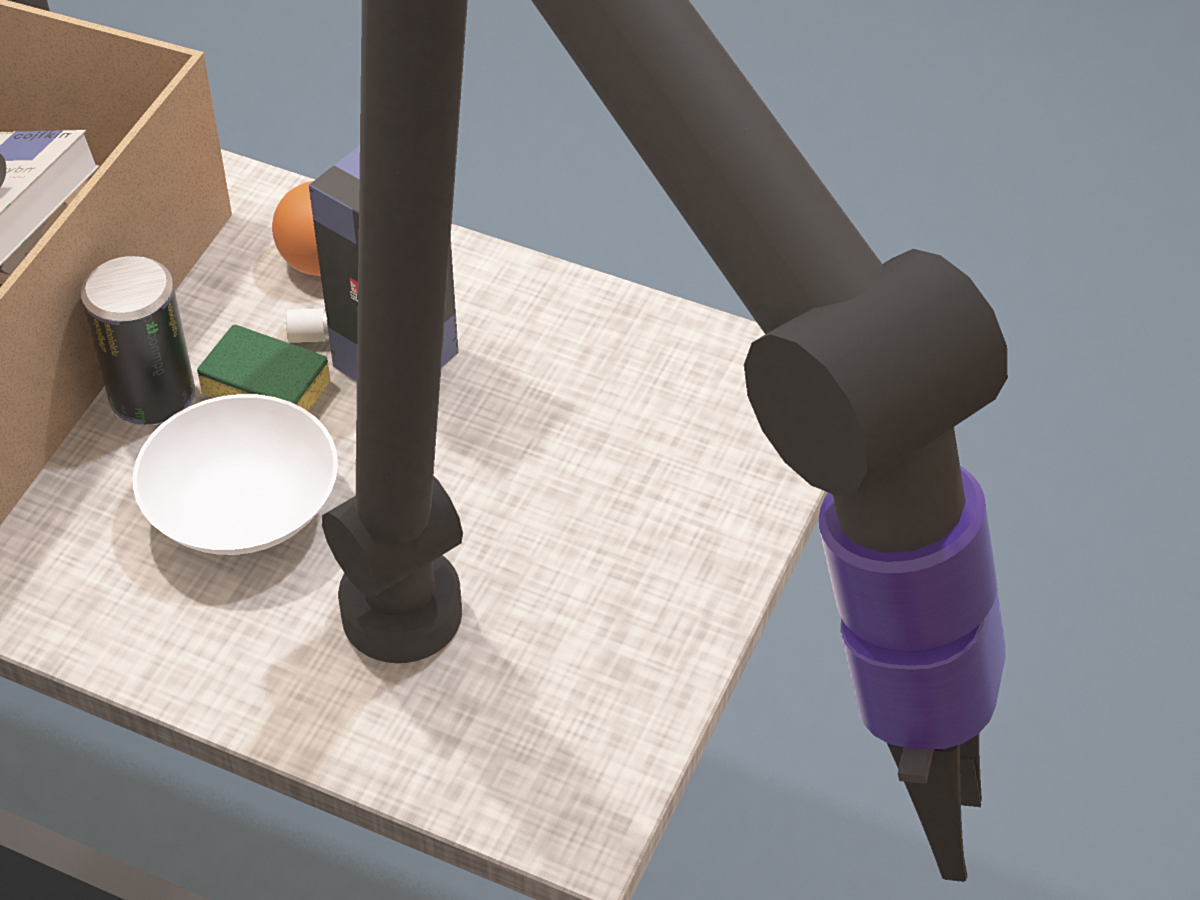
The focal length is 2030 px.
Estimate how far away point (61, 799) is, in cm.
217.1
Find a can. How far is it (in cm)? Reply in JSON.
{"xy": [138, 339], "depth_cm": 147.5}
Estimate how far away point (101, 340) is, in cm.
148.2
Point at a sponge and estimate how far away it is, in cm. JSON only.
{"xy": [263, 368], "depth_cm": 155.1}
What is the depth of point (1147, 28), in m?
3.047
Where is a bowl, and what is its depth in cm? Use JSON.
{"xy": [235, 473], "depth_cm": 151.4}
